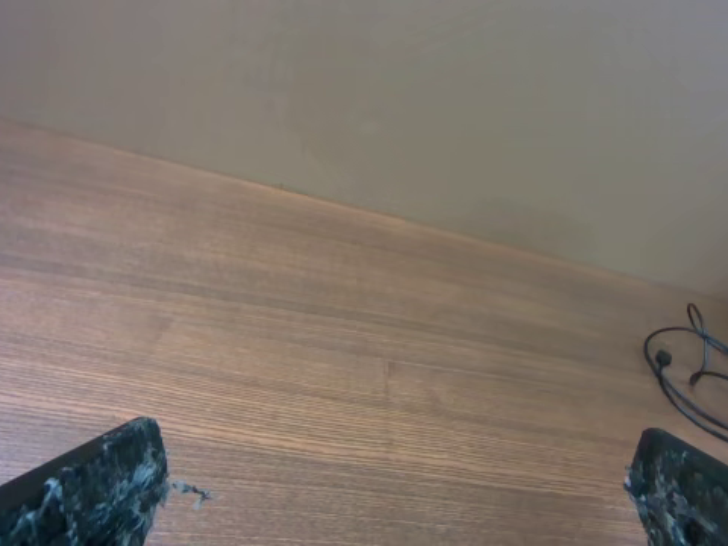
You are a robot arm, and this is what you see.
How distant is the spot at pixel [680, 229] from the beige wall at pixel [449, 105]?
Approximately 366 mm.
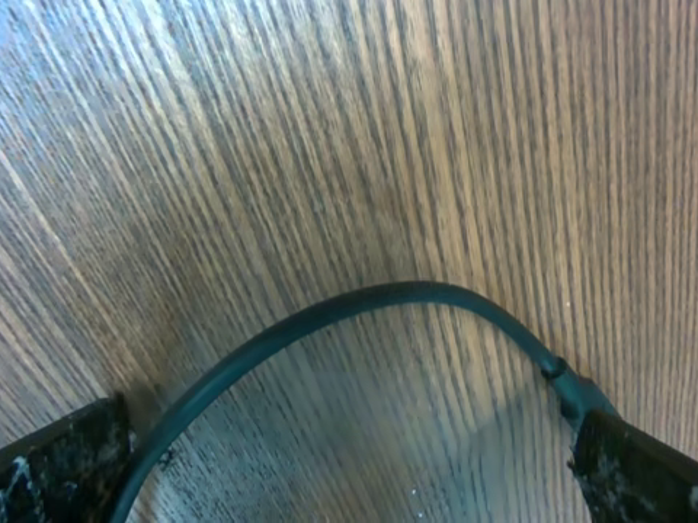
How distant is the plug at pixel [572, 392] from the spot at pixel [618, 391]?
Approximately 20 mm.
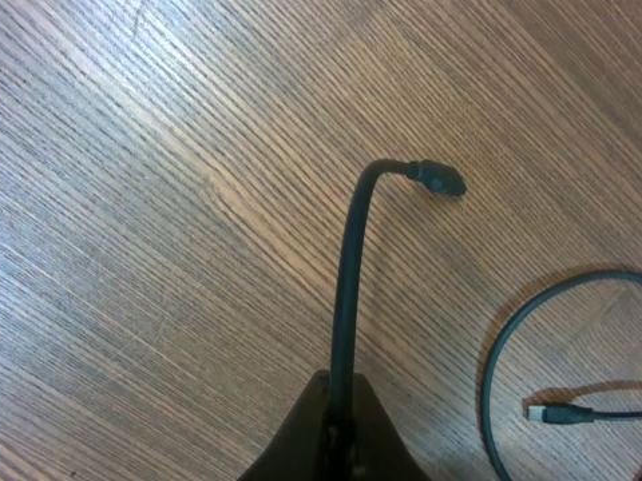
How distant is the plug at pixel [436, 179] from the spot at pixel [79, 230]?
Approximately 137 mm.
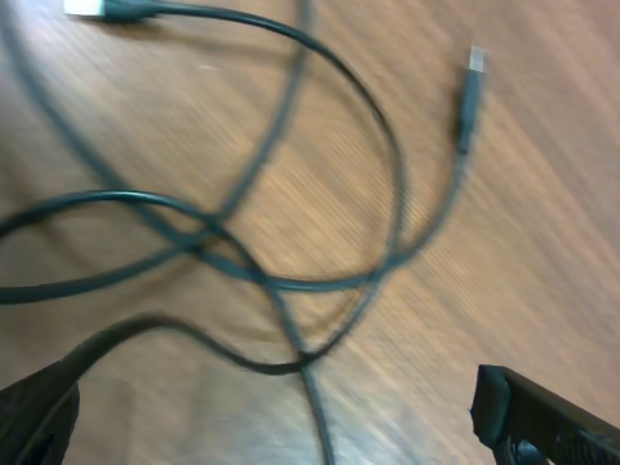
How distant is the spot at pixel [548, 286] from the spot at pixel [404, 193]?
Approximately 94 mm.
